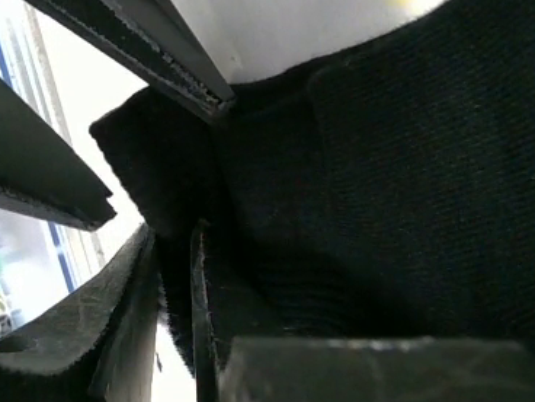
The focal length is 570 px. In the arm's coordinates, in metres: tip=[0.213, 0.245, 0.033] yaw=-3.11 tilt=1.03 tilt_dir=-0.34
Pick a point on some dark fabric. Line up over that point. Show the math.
Dark fabric: at (438, 179)
Where the gripper would land: (228, 216)
Gap right in the picture ~ 0.057 m
Gap up in the picture ~ 0.043 m
Picture right, in the arm's axes = (cos(yaw), sin(yaw)) = (cos(-3.11), sin(-3.11)) = (-1.000, -0.032)
Picture up, in the arm's axes = (-sin(yaw), cos(yaw)) = (0.032, -1.000)
Move = gap right * picture right + gap up * picture up = 0.057 * (-1.000, -0.032) + 0.043 * (0.032, -1.000) = (-0.056, -0.045) m
Goal = tip + move = (0.213, 0.245) + (-0.056, -0.045) = (0.157, 0.200) m
Distance to move = sqrt((-0.056)**2 + (-0.045)**2) = 0.072 m
Lined up to begin with (within 0.02 m)? 0.072 >= 0.02, so no
